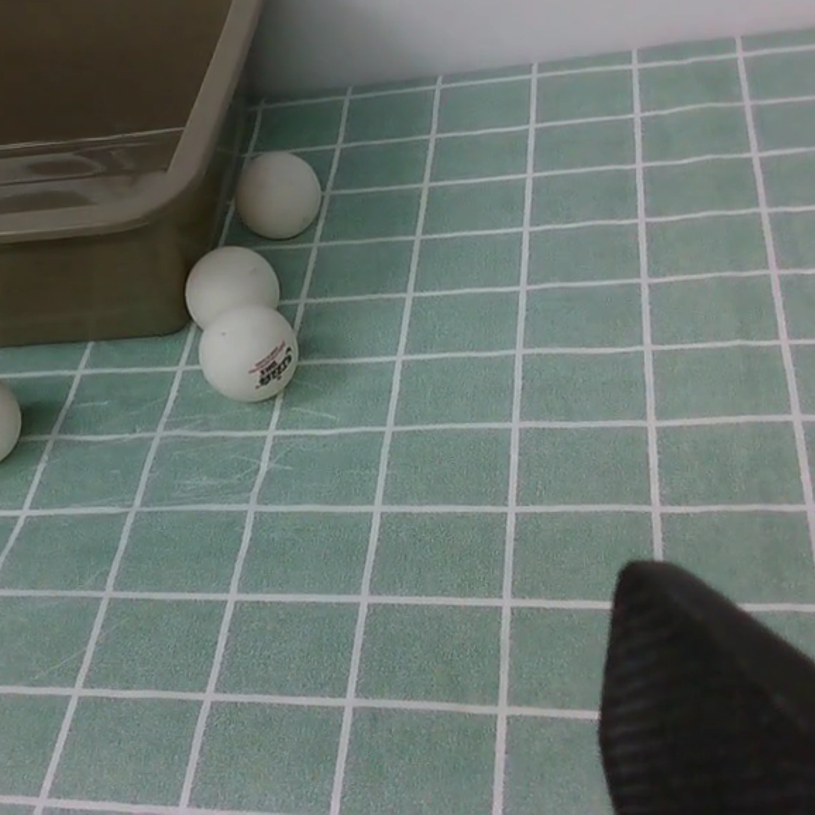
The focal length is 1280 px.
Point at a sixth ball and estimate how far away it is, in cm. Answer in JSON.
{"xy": [278, 195], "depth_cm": 58.6}
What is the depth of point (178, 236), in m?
0.527
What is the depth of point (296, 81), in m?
0.703
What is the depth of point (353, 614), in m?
0.443
